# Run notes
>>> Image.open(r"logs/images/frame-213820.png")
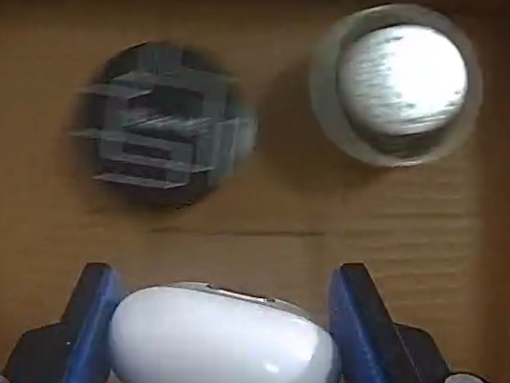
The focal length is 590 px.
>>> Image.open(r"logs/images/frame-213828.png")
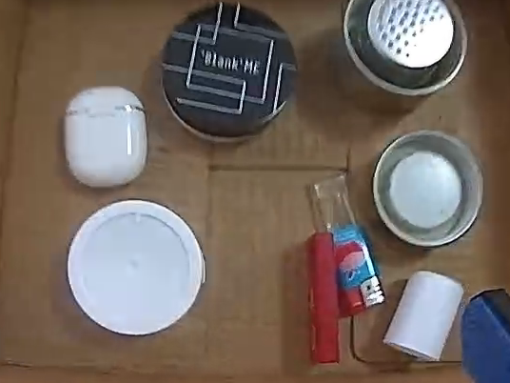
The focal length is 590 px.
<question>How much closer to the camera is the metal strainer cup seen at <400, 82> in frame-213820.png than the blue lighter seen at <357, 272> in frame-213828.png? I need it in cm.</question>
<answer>7 cm</answer>
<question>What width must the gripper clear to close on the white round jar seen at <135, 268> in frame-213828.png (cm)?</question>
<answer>7 cm</answer>
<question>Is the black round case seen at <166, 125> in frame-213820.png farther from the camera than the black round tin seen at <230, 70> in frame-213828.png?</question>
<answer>no</answer>
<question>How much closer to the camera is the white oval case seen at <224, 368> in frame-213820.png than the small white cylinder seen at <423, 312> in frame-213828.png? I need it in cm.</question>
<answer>18 cm</answer>
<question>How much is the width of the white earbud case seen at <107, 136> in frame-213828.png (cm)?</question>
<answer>5 cm</answer>
